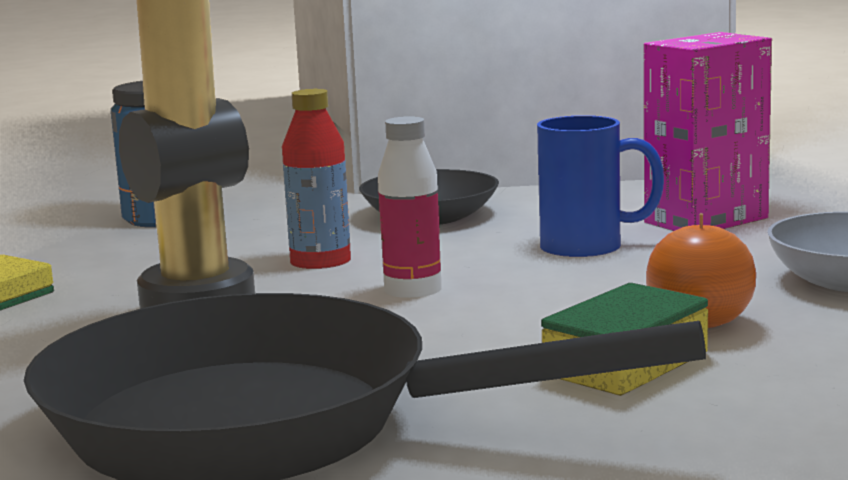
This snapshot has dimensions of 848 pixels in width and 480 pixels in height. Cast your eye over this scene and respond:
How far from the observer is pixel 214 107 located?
1.034 meters

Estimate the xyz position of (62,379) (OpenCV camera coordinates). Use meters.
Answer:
(-0.225, 0.087, 0.879)

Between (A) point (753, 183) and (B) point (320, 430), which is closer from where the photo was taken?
(B) point (320, 430)

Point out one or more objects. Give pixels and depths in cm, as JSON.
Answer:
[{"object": "bottle", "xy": [409, 212], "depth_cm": 107.9}, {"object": "box", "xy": [709, 128], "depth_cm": 121.3}]

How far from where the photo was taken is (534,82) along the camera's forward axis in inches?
55.66

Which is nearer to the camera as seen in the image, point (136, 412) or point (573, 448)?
point (573, 448)

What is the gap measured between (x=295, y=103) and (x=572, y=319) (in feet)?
1.195

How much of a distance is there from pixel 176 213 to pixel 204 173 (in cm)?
3.7

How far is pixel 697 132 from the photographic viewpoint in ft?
3.958

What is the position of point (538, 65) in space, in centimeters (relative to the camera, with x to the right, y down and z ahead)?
(11.4, -17.4, 140.9)

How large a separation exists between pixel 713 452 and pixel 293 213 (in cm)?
49.2

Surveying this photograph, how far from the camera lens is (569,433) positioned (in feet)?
2.726

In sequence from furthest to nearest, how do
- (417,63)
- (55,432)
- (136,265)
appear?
1. (417,63)
2. (136,265)
3. (55,432)

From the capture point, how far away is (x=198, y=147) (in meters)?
1.019

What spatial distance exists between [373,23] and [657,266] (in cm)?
51.8

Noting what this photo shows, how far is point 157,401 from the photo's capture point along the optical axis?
899 millimetres

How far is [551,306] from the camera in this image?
1061 millimetres

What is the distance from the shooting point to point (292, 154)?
116.5 centimetres
